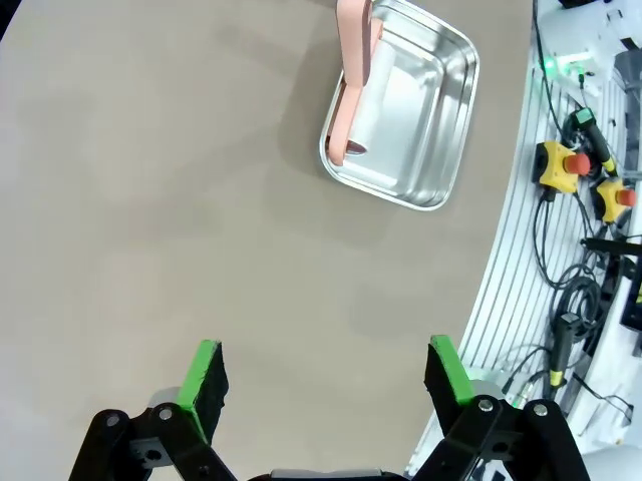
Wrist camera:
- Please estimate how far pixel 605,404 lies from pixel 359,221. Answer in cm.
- Around 96.1 centimeters, point to point.
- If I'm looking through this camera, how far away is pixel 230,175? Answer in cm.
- 31.1 centimeters, roughly.
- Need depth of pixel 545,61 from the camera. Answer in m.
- Somewhere near 0.563 meters.
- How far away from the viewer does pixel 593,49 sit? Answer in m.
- About 0.472 meters from the camera.
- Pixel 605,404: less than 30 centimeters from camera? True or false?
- false
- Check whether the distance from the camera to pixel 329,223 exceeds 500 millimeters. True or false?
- false
